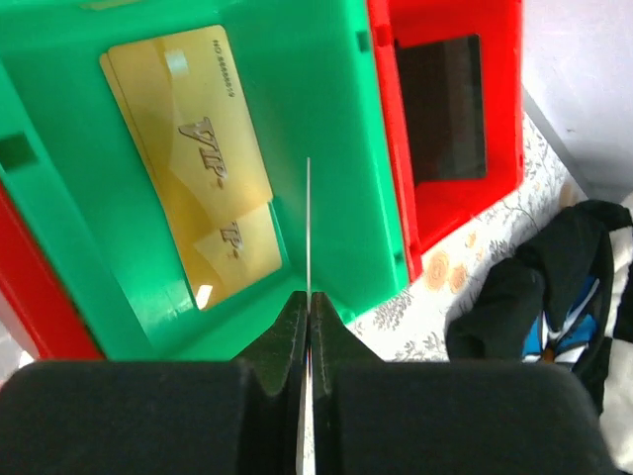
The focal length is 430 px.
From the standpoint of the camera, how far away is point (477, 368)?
33mm

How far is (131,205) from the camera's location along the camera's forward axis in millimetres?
173

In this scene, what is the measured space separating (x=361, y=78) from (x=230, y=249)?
0.103m

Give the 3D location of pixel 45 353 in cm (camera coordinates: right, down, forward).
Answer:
(-6.8, 2.9, 10.5)

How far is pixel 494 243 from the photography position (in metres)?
0.422

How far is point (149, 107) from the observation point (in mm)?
168

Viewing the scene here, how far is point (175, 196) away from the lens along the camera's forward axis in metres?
0.183

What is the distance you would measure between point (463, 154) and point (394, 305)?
128mm

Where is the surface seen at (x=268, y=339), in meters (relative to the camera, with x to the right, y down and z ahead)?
(-0.011, 0.023, 0.096)

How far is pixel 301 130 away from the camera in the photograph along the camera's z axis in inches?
6.96

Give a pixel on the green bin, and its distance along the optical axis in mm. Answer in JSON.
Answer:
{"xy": [45, 99], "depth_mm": 146}

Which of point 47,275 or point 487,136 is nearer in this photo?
point 47,275

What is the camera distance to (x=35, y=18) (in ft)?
0.449

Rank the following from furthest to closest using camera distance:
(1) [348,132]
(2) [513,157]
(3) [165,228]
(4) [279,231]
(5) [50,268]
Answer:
1. (2) [513,157]
2. (4) [279,231]
3. (3) [165,228]
4. (1) [348,132]
5. (5) [50,268]

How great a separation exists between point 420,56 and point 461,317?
24.6cm

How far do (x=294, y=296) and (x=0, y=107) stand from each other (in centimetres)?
8.8

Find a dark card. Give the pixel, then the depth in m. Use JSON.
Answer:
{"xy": [440, 109], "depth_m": 0.245}

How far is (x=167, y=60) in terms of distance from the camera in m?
0.169

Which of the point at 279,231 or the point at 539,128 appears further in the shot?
the point at 539,128
